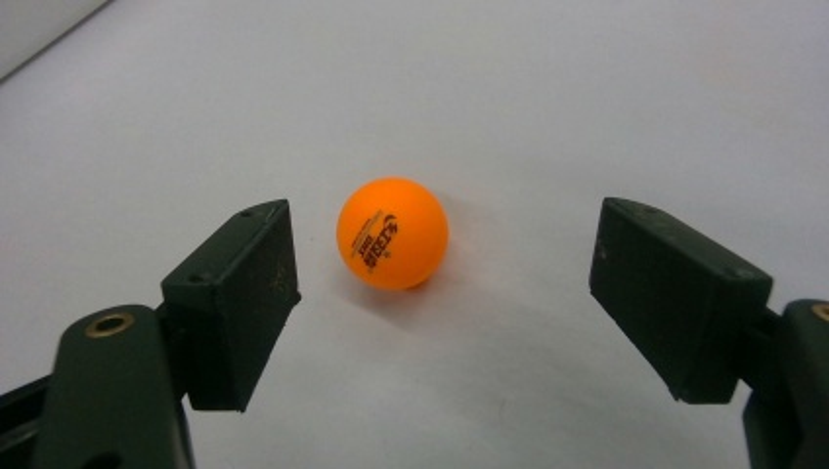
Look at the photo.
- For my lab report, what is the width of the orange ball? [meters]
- It's about 0.038 m across.
